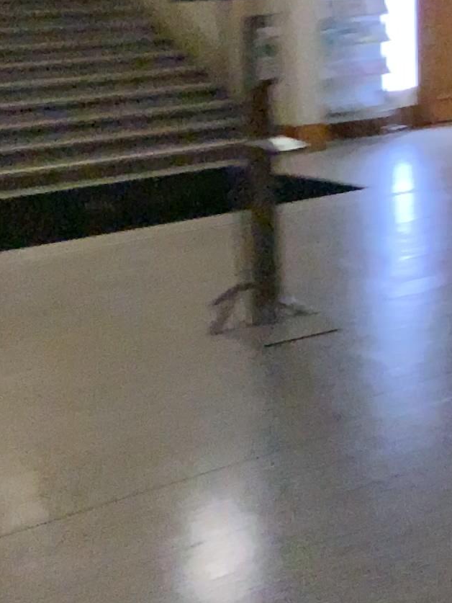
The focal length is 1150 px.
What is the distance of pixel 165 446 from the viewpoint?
12.5 feet

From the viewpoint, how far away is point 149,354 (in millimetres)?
4793

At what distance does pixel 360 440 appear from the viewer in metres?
3.73

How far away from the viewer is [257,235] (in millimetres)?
4986

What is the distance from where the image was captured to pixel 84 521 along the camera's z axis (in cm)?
327

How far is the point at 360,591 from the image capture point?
279 cm

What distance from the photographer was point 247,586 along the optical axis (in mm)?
2846

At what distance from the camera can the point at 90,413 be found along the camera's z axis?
164 inches
